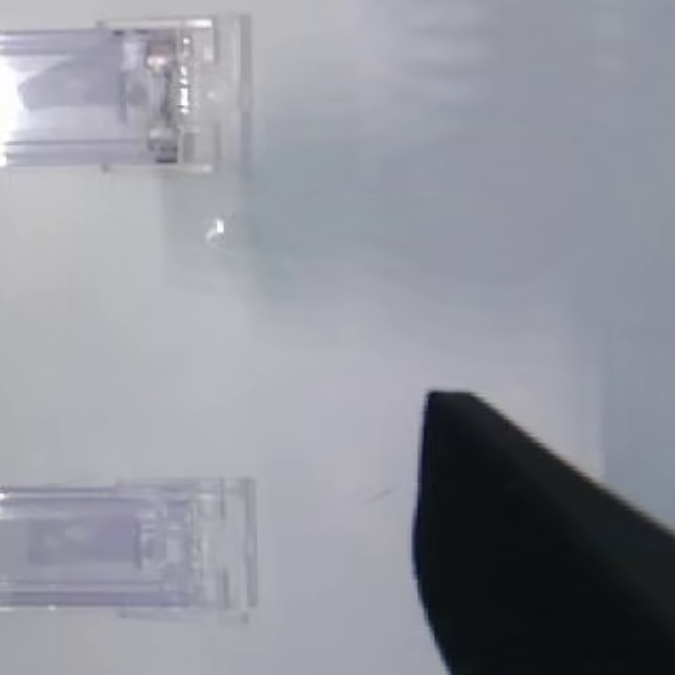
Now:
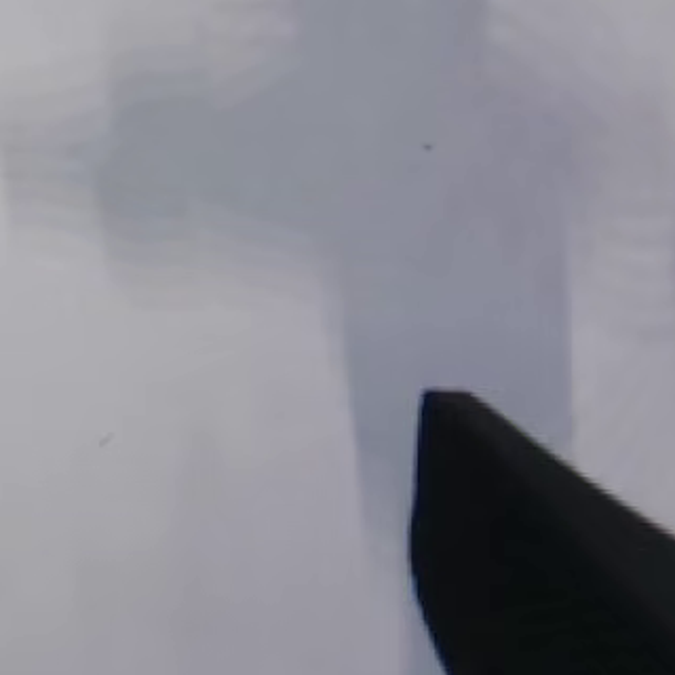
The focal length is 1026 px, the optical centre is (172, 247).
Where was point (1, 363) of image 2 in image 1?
[294, 400]
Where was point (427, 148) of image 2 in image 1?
out of view
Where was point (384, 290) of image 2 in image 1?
out of view
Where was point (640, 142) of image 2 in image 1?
out of view
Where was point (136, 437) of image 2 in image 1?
hidden
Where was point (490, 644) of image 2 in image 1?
on the gripper
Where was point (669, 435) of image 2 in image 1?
out of view
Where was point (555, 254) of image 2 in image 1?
out of view
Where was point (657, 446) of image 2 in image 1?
out of view
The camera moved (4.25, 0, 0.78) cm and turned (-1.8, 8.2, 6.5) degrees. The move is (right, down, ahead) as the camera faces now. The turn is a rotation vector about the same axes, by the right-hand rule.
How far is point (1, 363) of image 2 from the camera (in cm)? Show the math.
In image 1: (294, 400)
Lens distortion: small
Without the rotation = (294, 400) rotated by (1.8, -8.2, -6.5) degrees = (161, 360)
Parallax in x = 161 - 1 = 160 px
Pixels from centre = 161 - 172 = -11 px
Depth = (focal length * move right - pixels from centre * move ahead) / parallax = (1026 * 4.25 - (-11) * 0.78) / 160 = (4360.5 - (-8.58)) / 160 = 4369.08 / 160 = 27.3 cm
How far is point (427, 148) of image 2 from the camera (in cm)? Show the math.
In image 1: out of view, so can't triangulate
Estimated depth: about 26.7 cm
